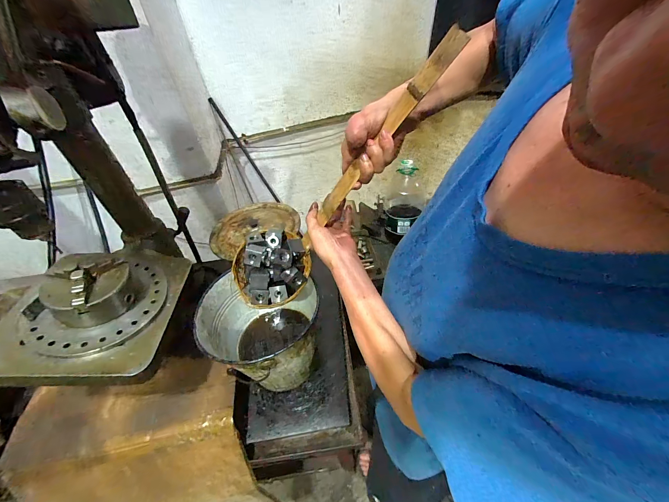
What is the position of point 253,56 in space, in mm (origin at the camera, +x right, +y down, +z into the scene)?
(-326, -781, 1130)

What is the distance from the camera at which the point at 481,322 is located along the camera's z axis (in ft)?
0.681

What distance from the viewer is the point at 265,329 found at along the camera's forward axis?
686mm

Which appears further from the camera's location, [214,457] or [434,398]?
[214,457]

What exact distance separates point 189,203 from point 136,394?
2.829ft

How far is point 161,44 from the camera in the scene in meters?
0.921

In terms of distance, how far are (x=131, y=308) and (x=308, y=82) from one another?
3.733 ft

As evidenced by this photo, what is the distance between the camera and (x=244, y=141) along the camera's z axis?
4.277 feet

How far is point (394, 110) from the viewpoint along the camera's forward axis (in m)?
0.342

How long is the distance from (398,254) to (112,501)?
0.773 metres

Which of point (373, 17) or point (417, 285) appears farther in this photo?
point (373, 17)

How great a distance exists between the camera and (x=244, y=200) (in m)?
1.513

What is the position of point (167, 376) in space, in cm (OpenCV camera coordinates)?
(-36.6, 27.6, 61.8)

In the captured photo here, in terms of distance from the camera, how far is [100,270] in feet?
1.583

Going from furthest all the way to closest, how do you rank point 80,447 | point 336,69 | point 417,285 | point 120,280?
point 336,69, point 80,447, point 120,280, point 417,285

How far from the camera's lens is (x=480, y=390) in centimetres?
20.1

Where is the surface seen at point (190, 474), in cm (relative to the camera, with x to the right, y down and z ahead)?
(-28.9, 44.9, 56.3)

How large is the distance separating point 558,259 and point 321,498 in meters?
1.247

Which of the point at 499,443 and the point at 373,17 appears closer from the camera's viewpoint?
the point at 499,443

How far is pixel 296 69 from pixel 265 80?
142 millimetres

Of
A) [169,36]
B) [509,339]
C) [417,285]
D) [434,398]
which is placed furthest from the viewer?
[169,36]

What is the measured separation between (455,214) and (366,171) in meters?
0.142

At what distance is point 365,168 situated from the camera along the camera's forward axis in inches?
14.54
